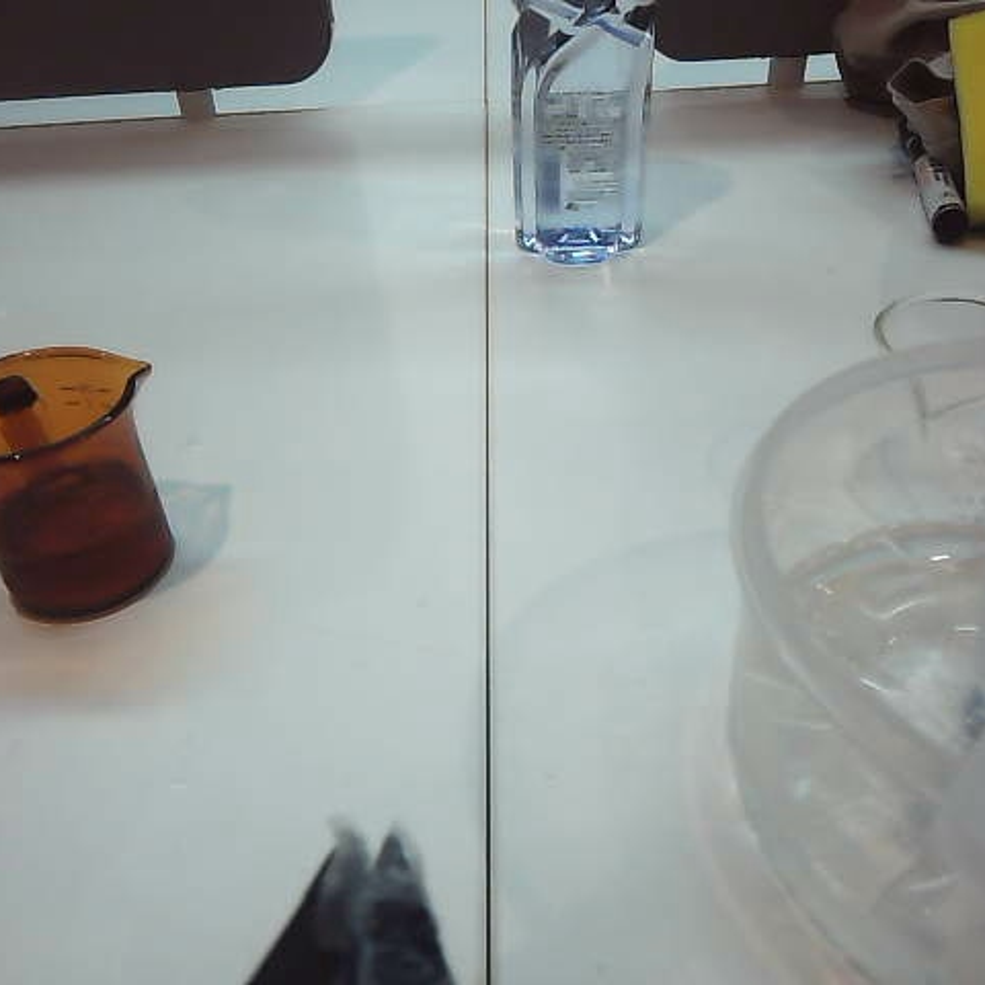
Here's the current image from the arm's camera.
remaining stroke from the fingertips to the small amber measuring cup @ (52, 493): 15.1 centimetres.
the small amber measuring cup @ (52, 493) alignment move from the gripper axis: 10.5 centimetres to the left, 5.1 centimetres down.
